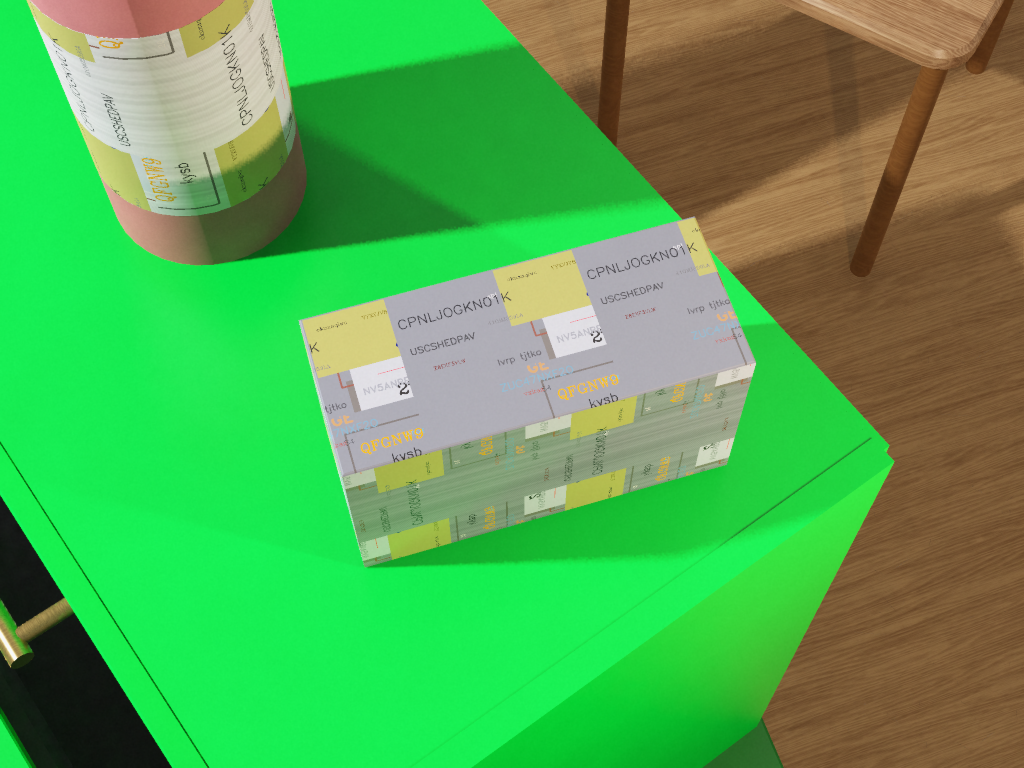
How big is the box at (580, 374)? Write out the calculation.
Physical size ~ 15.4 cm
Endpoints: (331, 443), (742, 330)
Size in pixels = sqrt((742 - 331)**2 + (443 - 330)**2) = 426 px
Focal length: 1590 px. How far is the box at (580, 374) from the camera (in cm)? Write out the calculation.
Distance = focal length * physical size / size in pixels = 1590 * 15.4 / 426 = 57.5 cm
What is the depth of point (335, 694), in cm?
61.4
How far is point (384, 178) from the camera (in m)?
0.721
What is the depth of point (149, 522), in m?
0.646
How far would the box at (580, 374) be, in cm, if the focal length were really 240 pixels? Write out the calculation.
Distance = focal length * physical size / size in pixels = 240 * 15.4 / 426 = 8.7 cm
